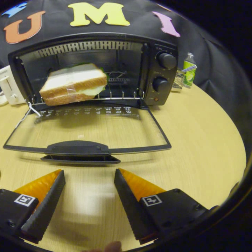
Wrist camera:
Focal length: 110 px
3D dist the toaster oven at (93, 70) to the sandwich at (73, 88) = 6.2cm
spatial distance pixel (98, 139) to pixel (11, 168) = 17.8cm
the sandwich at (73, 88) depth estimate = 15.3cm
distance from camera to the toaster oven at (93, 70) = 17.9cm
